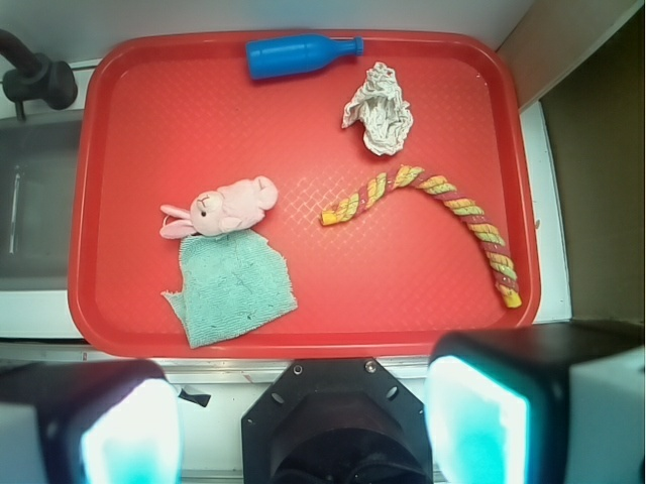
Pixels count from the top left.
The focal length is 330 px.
Need depth of the surface at [157, 166] from the camera. In cm, please.
29.7
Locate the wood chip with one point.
not found
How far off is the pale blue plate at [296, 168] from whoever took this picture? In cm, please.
not in view
What depth would a depth sensor at the camera report for the pink plush bunny? In cm, please.
26.5
Find a light-blue cloth and give the pixel.
[234, 287]
At which pixel can you see the red tray, and how far away, in cm?
[120, 293], 28.2cm
How far is the surface at [73, 153] from the surface at [236, 443]? In cm, please.
30.1
